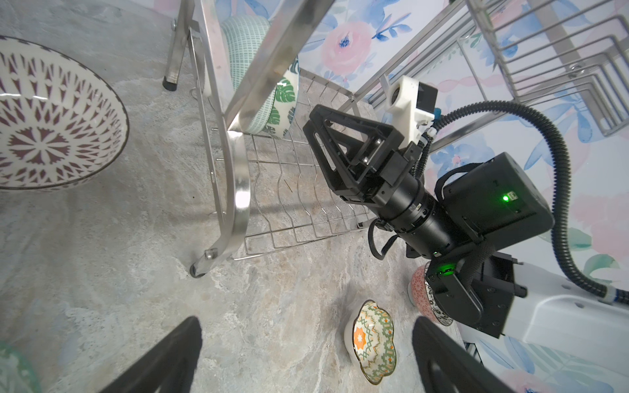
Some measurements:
Question: Is it true that advancing the gripper 30 centimeters would make its fingertips overshoot the leaf-print bowl at x=370, y=347? Write 1 for yes and 0 for no.
Answer: 1

Question: Taking the leaf-print bowl at x=370, y=347 as the fixed target, in which direction, right or left, must the brown lattice bowl at x=64, y=120 travel within the frame?
Answer: Right

Question: To decrease the distance from the brown lattice bowl at x=64, y=120, which vertical direction in the image should the gripper take?
Answer: Up

